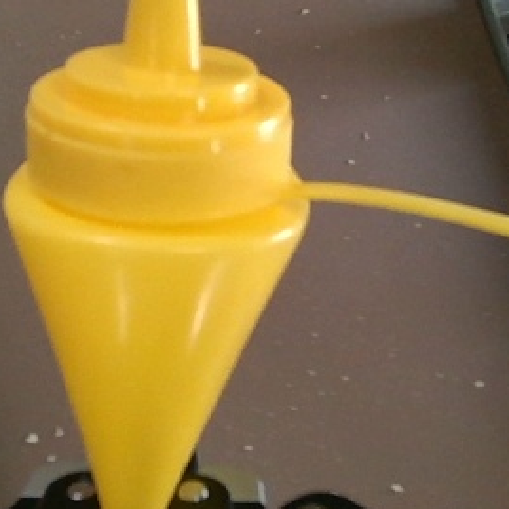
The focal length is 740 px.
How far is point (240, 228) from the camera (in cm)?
9.5
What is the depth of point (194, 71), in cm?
9.8
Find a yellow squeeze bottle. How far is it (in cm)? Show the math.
Position in the image: (154, 213)
Opposite edges: (10, 180), (275, 285)
Size in the image = √((275 - 10)² + (285 - 180)²) = 285 px
Real size ≈ 3.9 cm
Depth = focal length × real size / size in the image = 740 × 3.9 / 285 = 10.1 cm
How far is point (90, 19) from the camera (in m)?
0.367
